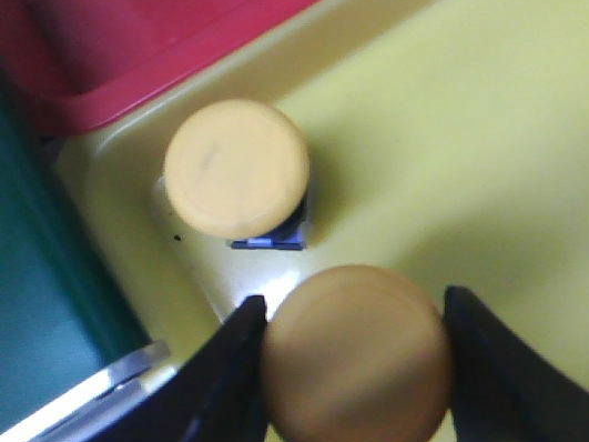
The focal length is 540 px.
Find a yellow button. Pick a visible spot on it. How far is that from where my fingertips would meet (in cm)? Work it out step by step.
Where the fingertips would meet: pixel (365, 335), depth ~ 11.7 cm
Yellow button: pixel (237, 156), depth ~ 14.8 cm
Ahead = object depth - fingertip depth = 14.8 - 11.7 = 3.1 cm
Right of the fingertips ~ -3.4 cm
Down from the fingertips ~ -4.0 cm
Distance = sqrt(ahead**2 + right**2 + down**2) = sqrt(3.1**2 + (-3.4)**2 + (-4.0)**2) = 6.1 cm
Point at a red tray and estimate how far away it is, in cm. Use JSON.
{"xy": [90, 48], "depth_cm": 23.1}
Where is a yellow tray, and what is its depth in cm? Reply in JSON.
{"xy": [496, 97], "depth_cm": 23.1}
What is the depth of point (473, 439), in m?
0.10
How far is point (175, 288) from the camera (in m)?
0.20
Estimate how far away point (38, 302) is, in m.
0.14
